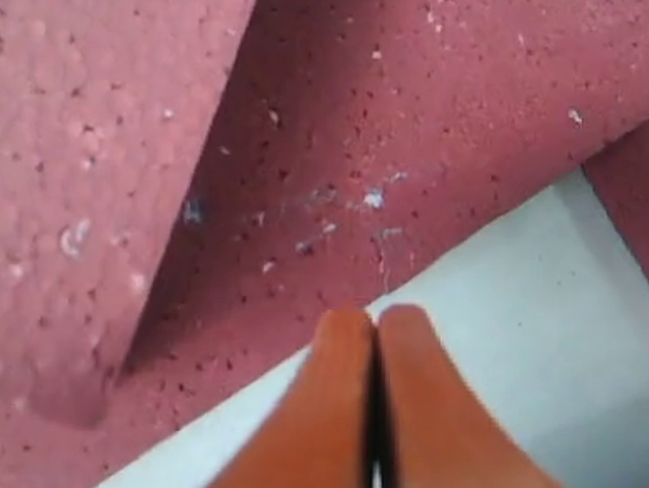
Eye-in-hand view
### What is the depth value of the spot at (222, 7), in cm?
The estimated depth of the spot at (222, 7) from the camera is 14.5 cm.

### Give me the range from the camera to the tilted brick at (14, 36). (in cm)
In this image, the depth of the tilted brick at (14, 36) is roughly 14.1 cm.

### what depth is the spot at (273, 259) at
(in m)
The spot at (273, 259) appears at a camera distance of 0.185 m.

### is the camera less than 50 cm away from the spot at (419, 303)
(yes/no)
Yes

